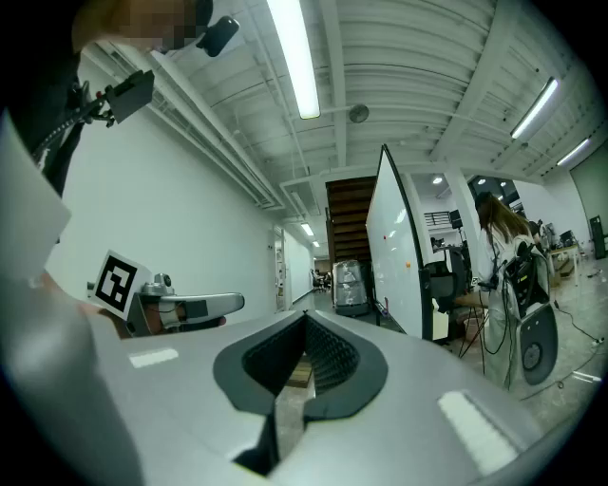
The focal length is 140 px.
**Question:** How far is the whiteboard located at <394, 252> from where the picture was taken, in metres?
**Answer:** 0.70

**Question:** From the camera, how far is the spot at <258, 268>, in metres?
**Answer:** 2.45

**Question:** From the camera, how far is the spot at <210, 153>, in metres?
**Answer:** 1.33

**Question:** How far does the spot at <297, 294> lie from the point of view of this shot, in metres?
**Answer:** 4.10

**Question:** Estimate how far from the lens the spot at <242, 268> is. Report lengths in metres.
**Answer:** 2.02

